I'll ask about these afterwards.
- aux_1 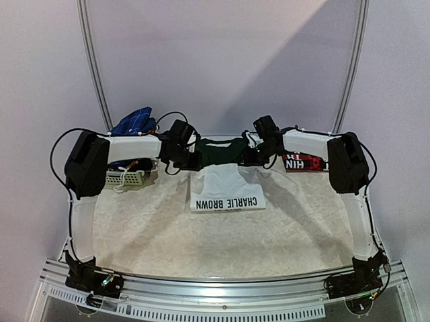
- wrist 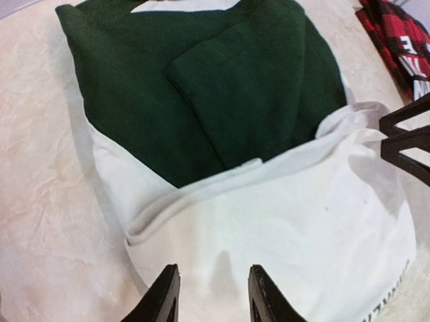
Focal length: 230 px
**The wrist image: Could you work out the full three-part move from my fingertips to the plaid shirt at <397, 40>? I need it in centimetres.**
29.4 centimetres to the right, 15.2 centimetres up, 24.5 centimetres forward

